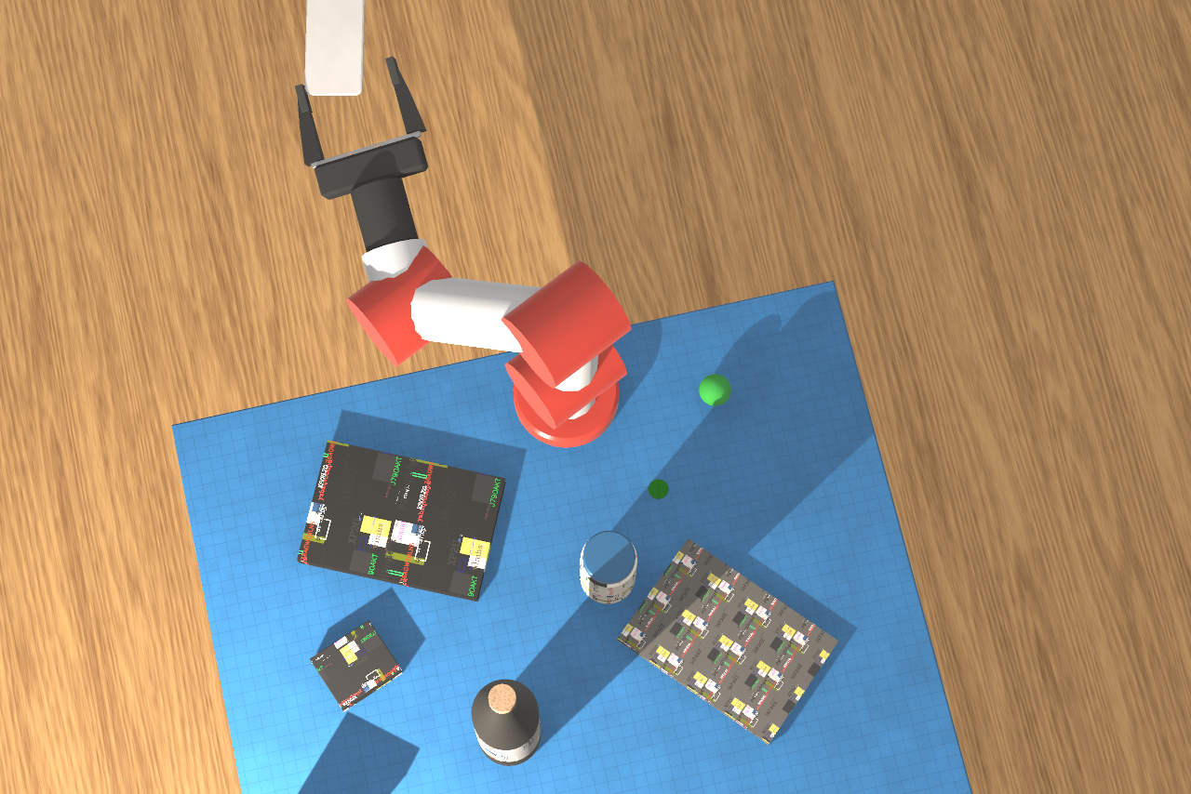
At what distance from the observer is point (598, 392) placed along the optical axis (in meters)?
2.873

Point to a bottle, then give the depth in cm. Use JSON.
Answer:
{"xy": [506, 721], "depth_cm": 266.8}

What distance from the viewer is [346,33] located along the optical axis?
2.851 meters

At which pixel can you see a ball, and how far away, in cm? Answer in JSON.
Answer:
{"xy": [715, 390], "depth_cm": 297.4}

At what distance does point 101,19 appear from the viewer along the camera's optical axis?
4.102 meters

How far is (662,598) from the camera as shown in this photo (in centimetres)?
293.2

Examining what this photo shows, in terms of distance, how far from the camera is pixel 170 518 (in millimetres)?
3872

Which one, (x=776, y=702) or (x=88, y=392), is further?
(x=88, y=392)

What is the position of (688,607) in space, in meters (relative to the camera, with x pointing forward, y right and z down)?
(2.930, 0.112, 0.256)

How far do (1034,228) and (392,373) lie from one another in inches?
42.97

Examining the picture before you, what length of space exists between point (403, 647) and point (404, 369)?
107.7 centimetres

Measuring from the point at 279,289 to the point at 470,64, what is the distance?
1.660 ft

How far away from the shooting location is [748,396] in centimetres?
301.3

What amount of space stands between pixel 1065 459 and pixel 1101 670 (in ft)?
1.136

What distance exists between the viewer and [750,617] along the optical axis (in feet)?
9.603

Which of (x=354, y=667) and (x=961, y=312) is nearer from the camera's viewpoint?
(x=354, y=667)

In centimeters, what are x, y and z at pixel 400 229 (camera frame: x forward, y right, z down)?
(280.9, -22.7, -19.5)

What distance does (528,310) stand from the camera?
2.670 meters
